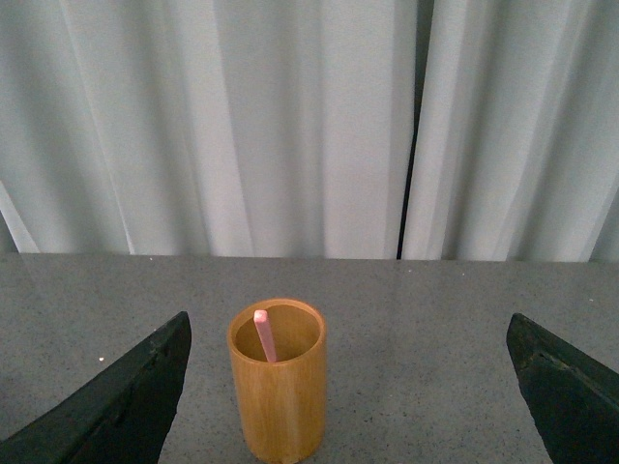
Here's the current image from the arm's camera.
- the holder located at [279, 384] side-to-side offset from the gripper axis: Left 32 mm
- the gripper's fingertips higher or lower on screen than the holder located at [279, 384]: Higher
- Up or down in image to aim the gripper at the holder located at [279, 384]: Down
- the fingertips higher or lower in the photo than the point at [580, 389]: Higher
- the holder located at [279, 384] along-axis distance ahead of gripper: 121 mm
